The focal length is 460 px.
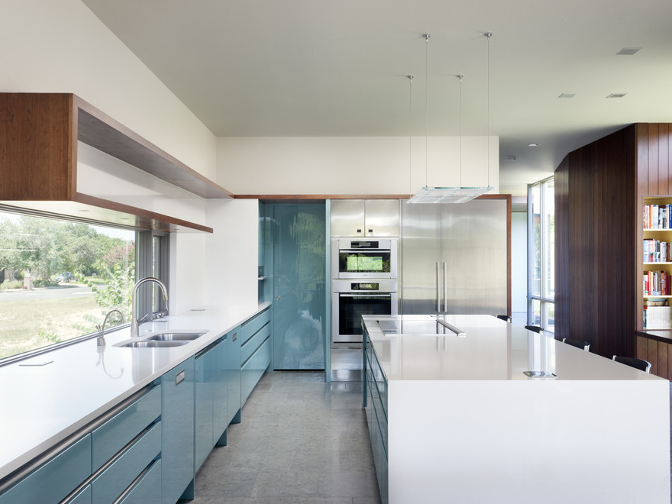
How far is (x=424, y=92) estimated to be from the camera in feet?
13.3

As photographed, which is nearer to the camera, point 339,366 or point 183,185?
point 183,185

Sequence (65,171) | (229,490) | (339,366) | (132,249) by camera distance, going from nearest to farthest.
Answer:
(65,171) → (229,490) → (132,249) → (339,366)

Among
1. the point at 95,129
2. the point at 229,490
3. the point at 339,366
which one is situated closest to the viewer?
the point at 95,129

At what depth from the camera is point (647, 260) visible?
5.12 metres

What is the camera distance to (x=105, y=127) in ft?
7.32

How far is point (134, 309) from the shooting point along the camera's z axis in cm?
300

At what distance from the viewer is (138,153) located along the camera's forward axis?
9.36 feet

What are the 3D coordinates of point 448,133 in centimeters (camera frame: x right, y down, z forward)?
(133, -140, 537)

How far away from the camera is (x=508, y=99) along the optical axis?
167 inches

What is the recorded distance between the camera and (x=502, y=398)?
2.03 metres

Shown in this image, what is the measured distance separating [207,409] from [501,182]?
296 inches

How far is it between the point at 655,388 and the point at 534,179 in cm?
718

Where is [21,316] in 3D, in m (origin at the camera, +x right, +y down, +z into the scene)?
(-1.60, 0.33, 2.33)

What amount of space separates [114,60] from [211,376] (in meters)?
2.18

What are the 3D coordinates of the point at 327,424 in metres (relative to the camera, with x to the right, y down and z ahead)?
(-0.07, 1.46, 3.87)

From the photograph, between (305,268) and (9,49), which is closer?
(9,49)

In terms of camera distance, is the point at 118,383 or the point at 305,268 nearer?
the point at 118,383

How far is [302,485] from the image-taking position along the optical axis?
2816 millimetres

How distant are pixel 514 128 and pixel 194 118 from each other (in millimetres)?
3521

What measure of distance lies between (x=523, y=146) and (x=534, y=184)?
316 cm

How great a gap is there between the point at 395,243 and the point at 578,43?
8.60 ft

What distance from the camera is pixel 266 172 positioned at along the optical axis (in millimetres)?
5549
